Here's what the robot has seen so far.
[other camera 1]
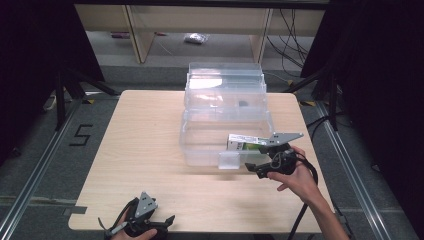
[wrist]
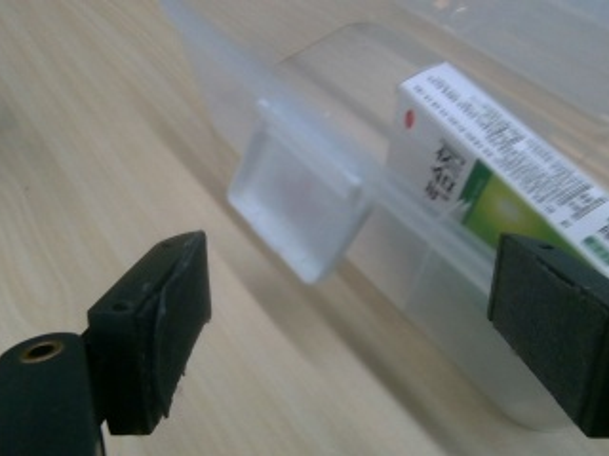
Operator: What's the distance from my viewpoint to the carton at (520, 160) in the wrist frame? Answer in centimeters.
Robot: 15.6 centimetres.
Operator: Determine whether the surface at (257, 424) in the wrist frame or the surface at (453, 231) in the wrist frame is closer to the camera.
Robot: The surface at (453, 231) in the wrist frame, I think.
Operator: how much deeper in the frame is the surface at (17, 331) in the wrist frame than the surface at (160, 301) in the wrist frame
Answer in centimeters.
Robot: About 16.7 centimetres further away.
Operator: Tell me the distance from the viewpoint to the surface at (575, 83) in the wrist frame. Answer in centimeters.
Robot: I'd estimate 30.8 centimetres.
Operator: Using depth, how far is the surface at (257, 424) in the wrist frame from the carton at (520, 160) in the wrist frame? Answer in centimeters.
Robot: Somewhere around 17.0 centimetres.
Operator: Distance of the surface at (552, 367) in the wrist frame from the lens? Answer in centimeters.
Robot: Looks like 7.8 centimetres.
